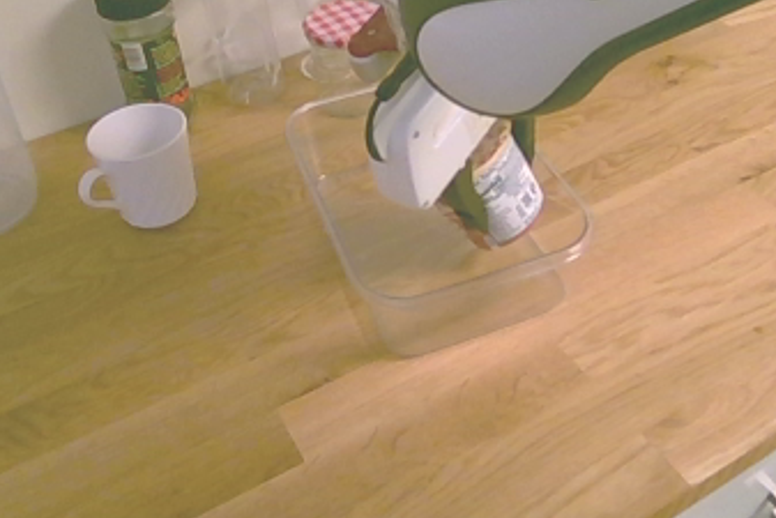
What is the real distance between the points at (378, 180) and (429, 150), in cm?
4.1
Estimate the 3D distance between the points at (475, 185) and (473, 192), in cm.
0.5
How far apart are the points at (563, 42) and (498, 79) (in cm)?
3.5
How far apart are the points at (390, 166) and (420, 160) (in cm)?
1.9
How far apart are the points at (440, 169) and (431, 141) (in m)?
0.027
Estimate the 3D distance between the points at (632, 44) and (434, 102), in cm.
19.5
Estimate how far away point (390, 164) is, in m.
0.555
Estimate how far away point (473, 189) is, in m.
0.641
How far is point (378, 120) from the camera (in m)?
0.530
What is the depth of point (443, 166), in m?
0.580
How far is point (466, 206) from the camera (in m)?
0.659
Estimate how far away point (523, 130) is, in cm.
68.0
